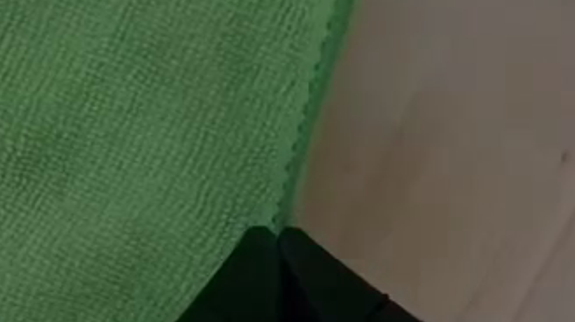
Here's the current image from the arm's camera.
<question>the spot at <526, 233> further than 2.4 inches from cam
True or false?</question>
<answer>True.</answer>
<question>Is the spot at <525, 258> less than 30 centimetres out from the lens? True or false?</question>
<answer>True.</answer>
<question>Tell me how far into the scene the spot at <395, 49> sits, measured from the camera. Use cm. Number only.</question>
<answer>13.1</answer>
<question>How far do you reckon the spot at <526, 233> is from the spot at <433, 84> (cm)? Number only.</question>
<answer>4.3</answer>
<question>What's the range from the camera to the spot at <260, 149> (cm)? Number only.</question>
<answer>12.8</answer>
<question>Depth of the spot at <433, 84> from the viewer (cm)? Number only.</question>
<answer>13.3</answer>
